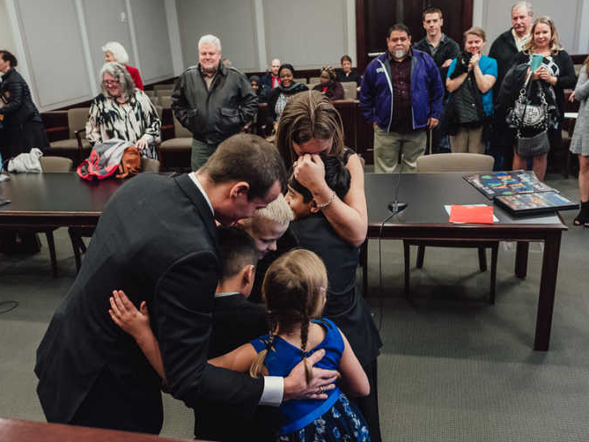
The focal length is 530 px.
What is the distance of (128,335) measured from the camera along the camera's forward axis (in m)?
1.24

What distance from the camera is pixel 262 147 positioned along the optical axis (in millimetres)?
1184

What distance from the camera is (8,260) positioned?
14.0ft

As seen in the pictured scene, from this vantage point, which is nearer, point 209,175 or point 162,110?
point 209,175

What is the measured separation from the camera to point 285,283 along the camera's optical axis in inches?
49.2

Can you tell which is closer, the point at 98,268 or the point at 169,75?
the point at 98,268

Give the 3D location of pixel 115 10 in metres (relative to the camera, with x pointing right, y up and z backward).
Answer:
(-2.94, 3.48, -8.88)

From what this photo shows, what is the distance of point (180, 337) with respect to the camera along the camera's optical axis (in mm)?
1066

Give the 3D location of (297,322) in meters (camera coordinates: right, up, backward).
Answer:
(0.01, -0.25, -1.28)

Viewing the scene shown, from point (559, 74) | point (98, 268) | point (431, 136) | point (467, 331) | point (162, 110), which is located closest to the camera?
point (98, 268)

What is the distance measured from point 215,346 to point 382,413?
1.20m

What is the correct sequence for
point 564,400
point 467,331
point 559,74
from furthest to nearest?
point 559,74 → point 467,331 → point 564,400

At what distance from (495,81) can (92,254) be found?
4163 millimetres

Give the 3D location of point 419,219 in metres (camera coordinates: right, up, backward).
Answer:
(0.60, 0.01, -2.50)

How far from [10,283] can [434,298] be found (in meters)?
2.97

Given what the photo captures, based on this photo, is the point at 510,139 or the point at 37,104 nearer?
the point at 510,139

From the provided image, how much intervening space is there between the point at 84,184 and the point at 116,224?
2517mm

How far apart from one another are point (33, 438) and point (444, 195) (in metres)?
2.53

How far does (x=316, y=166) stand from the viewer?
1552 mm

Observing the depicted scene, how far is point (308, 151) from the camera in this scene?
5.44 ft

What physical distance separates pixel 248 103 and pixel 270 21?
637 centimetres

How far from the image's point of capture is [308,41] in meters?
9.81

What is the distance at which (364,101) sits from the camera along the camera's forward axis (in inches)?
169
